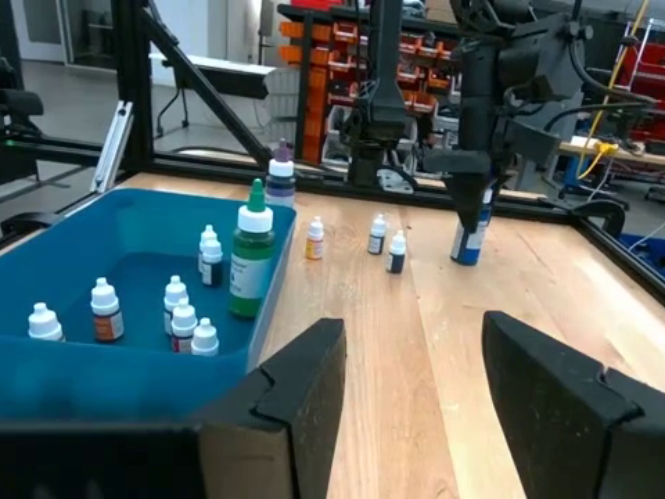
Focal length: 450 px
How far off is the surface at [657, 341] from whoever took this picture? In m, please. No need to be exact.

About 0.42 metres.

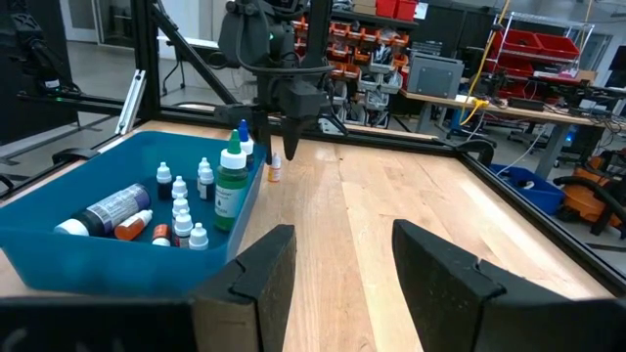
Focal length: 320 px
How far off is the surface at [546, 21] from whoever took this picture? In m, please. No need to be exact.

About 3.59 metres.

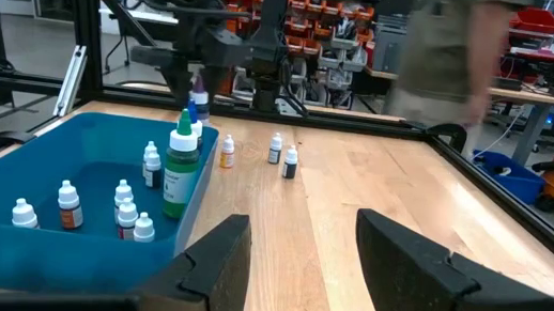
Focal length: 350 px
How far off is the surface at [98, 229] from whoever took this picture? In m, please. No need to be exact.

About 0.34 metres.

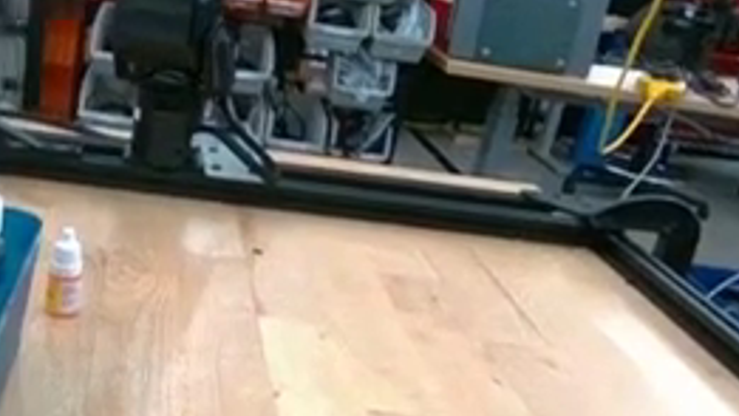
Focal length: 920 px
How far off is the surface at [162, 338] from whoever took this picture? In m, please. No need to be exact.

About 0.48 metres.

